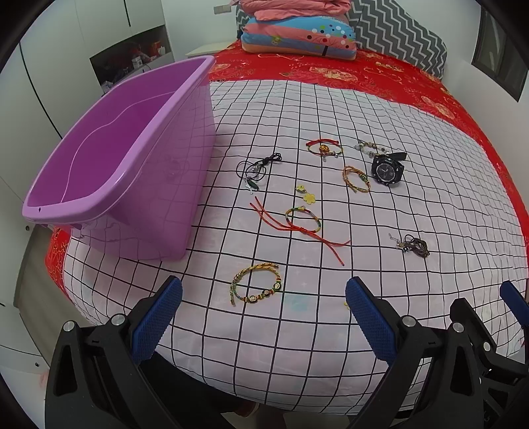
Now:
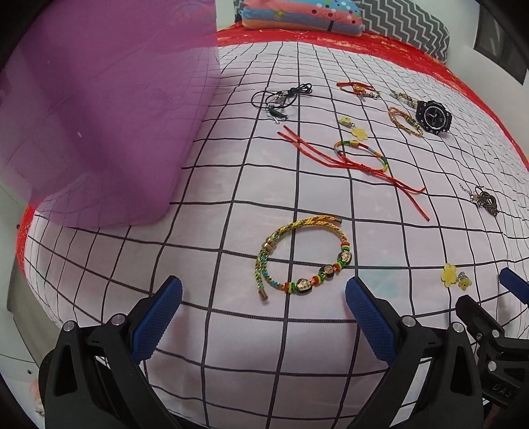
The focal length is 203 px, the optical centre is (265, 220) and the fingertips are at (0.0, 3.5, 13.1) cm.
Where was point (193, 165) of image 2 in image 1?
[198, 225]
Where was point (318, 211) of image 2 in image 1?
[266, 260]
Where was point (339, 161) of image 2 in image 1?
[286, 226]
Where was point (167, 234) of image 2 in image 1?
[185, 268]
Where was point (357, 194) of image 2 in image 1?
[293, 249]
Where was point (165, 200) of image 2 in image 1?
[183, 247]
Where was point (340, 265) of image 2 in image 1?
[273, 290]
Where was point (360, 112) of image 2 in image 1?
[317, 175]
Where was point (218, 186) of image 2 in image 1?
[212, 241]
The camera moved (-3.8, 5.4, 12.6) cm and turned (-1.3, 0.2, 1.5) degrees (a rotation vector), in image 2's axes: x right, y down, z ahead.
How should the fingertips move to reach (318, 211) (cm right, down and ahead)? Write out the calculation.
In image 1: (266, 260)
Lens distortion: small
Without the rotation = (266, 260) rotated by (1.3, -0.2, -1.5) degrees = (266, 255)
Parallax in x = 266 - 318 = -52 px
Pixels from centre = 266 - 265 = 1 px
Depth = (focal length · move right - pixels from centre · move ahead) / parallax = (203 · (-3.8) - 1 · 12.6) / (-52) = (-771.4 - 12.6) / (-52) = -784 / (-52) = 15.1 cm
Right of the camera ≈ 4.1 cm
Down from the camera ≈ -0.7 cm
Offset = (right, down, depth) - fingertips = (4.1, -0.7, 15.1) - (0.0, 3.5, 13.1) = (4.1, -4.2, 2.0) cm
Is that point where the fingertips would close? no
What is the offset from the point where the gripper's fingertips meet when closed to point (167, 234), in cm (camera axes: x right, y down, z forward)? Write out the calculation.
In image 1: (185, 268)
Lens distortion: too large to triangulate
Depth ≈ 14.3 cm
Right of the camera ≈ -7.5 cm
Down from the camera ≈ 1.0 cm
Offset = (right, down, depth) - fingertips = (-7.5, 1.0, 14.3) - (0.0, 3.5, 13.1) = (-7.5, -2.5, 1.2) cm
Is that point where the fingertips would close? no
